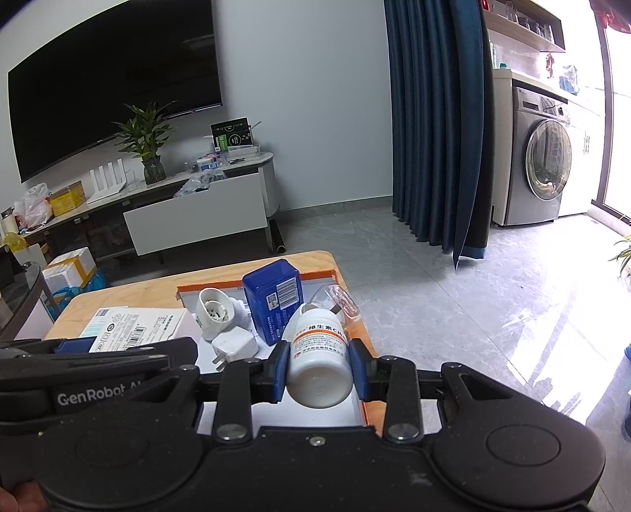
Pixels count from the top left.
* **the spot at (85, 208) distance to camera:** 43.3 inches
* **distance from camera to the white vitamin bottle at (319, 367):** 4.6 inches
* **closest between the blue box at (273, 302) and the spot at (383, 252):** The blue box at (273, 302)
* **the spot at (217, 138) distance from lens:** 51.6 inches
* **the white charger at (234, 348) depth value:** 12.1 inches
* **spatial distance the white vitamin bottle at (319, 367) to the blue box at (273, 302):** 8.2 inches
